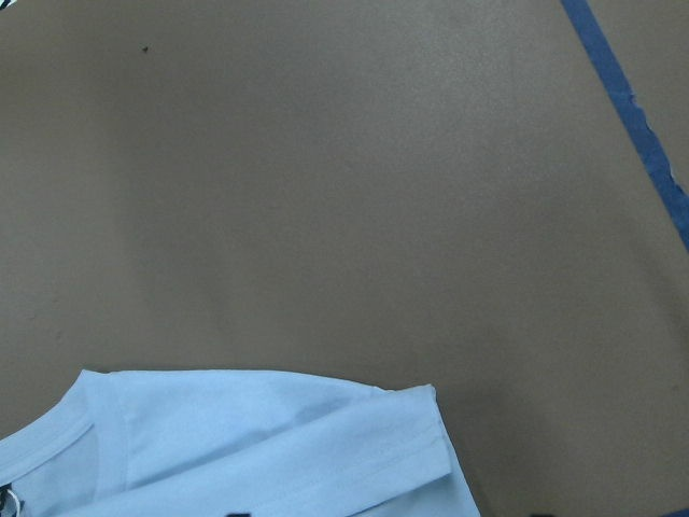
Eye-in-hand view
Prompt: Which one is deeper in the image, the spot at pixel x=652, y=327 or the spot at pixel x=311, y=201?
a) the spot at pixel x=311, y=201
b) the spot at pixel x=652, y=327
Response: a) the spot at pixel x=311, y=201

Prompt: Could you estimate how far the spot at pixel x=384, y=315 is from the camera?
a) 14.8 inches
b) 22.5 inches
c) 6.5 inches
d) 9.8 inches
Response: d) 9.8 inches

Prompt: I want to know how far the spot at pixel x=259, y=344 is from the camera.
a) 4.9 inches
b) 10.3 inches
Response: b) 10.3 inches

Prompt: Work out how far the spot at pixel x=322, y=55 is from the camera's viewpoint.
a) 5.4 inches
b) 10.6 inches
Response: b) 10.6 inches

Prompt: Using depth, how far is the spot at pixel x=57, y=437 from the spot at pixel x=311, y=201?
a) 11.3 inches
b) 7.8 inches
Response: b) 7.8 inches

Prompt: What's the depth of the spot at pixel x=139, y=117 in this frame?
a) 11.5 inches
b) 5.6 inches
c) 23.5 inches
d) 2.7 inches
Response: a) 11.5 inches

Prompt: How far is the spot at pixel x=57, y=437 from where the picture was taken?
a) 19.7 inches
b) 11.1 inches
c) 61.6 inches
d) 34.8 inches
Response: b) 11.1 inches

